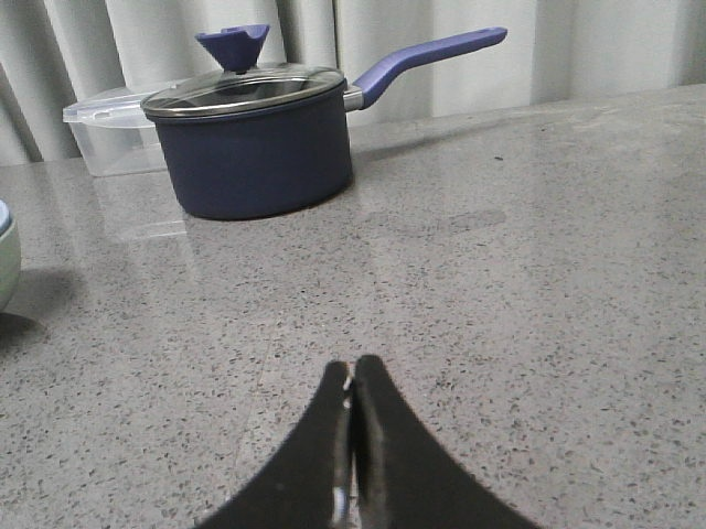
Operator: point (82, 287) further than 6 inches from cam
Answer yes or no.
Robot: yes
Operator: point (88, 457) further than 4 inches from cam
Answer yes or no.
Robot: yes
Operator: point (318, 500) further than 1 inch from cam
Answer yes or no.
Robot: yes
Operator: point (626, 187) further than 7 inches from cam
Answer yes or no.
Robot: yes
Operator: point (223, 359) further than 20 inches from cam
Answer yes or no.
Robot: no
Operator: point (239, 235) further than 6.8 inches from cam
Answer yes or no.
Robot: yes
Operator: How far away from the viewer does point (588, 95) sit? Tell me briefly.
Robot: That's 26.7 inches.
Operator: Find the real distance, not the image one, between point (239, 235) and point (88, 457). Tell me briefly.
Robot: Just about 8.4 inches.
